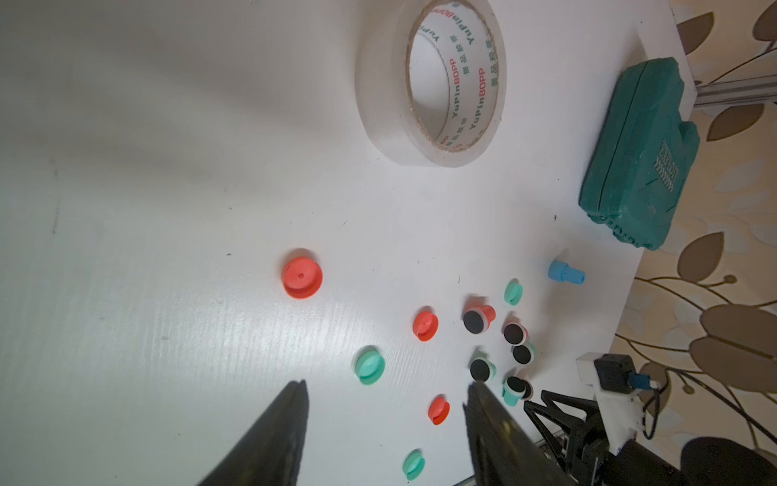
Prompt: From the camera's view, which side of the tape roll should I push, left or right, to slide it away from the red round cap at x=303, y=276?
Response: left

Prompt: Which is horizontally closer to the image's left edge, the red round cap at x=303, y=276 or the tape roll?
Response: the red round cap

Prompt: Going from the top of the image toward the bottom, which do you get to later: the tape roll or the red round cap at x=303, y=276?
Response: the red round cap

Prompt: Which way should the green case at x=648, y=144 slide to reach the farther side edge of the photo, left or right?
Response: left

